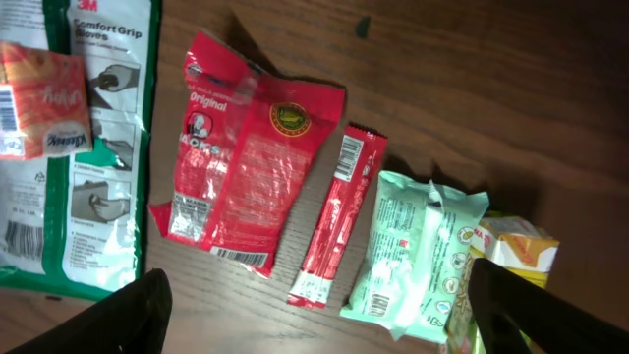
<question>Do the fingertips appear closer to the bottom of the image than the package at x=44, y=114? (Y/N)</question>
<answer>Y.</answer>
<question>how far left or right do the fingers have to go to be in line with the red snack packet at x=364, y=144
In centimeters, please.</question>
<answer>Maybe 3.9 cm to the right.</answer>
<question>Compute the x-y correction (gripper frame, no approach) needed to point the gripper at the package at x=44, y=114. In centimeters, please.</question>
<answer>The alignment correction needed for the package at x=44, y=114 in the end effector's frame is 18.1 cm to the left and 2.0 cm up.</answer>
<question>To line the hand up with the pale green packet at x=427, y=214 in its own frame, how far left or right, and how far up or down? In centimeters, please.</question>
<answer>You'd move 8.1 cm to the right and 4.8 cm down.</answer>
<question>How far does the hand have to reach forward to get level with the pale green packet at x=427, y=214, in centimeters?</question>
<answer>12.3 cm from the fingertips.</answer>
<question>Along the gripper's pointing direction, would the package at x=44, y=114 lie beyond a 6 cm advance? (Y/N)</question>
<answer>Y.</answer>
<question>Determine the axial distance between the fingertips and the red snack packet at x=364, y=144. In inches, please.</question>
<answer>6.3 in along the approach axis.</answer>
